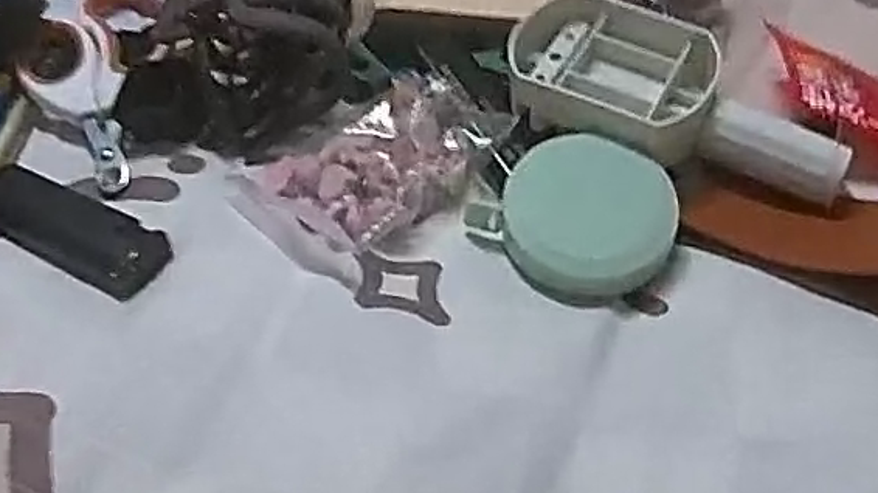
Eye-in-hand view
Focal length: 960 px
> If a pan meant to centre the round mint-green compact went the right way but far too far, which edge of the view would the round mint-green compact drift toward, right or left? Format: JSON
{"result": "left"}
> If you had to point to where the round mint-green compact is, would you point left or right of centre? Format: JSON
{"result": "right"}
